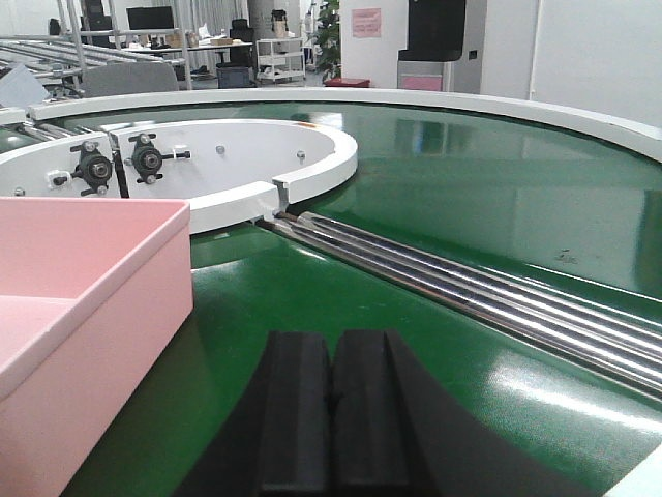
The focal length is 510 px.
Report the depth value at point 647,150.
87.6 cm.
Give the pixel coordinates of a pink bin. Answer "n/a" if you can't see it.
83,300
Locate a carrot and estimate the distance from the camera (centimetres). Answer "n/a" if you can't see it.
n/a
